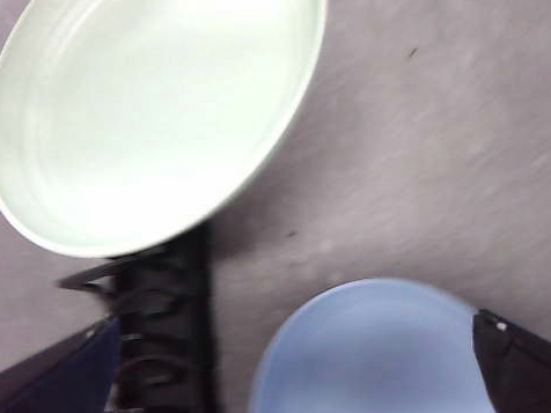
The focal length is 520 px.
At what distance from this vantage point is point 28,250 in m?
0.655

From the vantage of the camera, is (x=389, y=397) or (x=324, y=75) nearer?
(x=389, y=397)

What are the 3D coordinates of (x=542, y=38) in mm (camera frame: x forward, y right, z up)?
(326, 166, 105)

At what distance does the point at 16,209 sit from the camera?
0.314 meters

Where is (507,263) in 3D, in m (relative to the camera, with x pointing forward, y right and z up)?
(0.310, 0.139, -0.034)

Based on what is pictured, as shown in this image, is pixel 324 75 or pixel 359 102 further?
pixel 324 75

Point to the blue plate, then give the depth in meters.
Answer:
[375,392], 0.339 meters

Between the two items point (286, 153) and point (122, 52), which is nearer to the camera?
point (122, 52)

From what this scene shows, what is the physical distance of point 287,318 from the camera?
40.0 centimetres

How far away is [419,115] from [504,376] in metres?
0.277

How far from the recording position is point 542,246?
0.983 ft

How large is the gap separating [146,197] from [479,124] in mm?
214

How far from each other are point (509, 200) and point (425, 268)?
0.067m

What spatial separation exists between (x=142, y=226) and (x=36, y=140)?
0.107m

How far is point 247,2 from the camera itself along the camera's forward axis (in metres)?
0.311

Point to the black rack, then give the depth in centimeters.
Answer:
(155, 374), 43.6 centimeters

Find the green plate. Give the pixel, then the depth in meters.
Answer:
[151,91], 0.336 meters

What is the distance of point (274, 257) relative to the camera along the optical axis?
0.420 m

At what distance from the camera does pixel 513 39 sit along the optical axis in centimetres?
33.7

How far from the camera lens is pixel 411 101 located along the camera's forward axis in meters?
0.372
